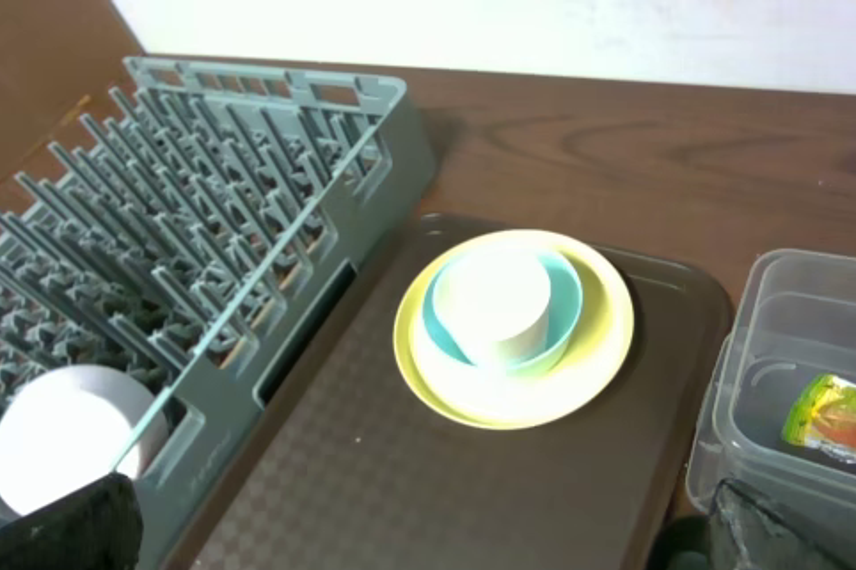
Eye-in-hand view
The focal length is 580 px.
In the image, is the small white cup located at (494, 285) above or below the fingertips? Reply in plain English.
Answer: The small white cup located at (494, 285) appears above the fingertips in the image.
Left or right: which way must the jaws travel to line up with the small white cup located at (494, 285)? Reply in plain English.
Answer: It's right for the small white cup located at (494, 285).
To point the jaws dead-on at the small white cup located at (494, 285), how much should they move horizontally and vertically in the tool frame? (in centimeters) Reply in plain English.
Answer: The in-plane displacement from the gripper axis to the small white cup located at (494, 285) amounts to 5.0 cm to the right and 6.7 cm down.
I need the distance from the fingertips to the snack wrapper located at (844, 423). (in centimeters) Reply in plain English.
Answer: That's about 34.9 cm.
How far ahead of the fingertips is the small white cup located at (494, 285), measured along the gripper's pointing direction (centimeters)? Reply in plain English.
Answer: 28.3 cm or so.
